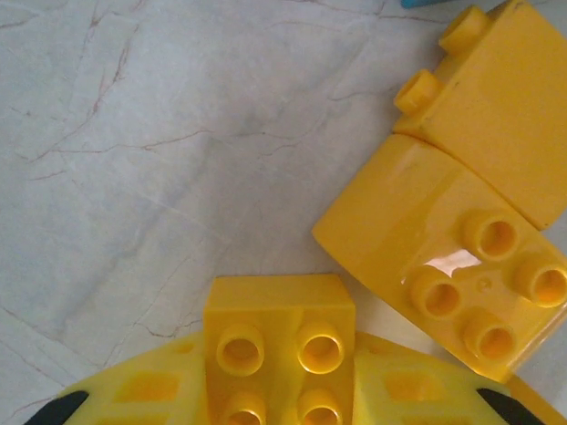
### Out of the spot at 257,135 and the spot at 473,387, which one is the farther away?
the spot at 257,135

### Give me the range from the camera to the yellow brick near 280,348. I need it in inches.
2.9 in

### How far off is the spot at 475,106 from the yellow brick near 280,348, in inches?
2.5 in

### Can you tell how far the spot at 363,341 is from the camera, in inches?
3.2 in

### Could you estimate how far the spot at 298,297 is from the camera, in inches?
3.1 in

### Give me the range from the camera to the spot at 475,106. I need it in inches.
2.9 in

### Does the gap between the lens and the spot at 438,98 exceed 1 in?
yes

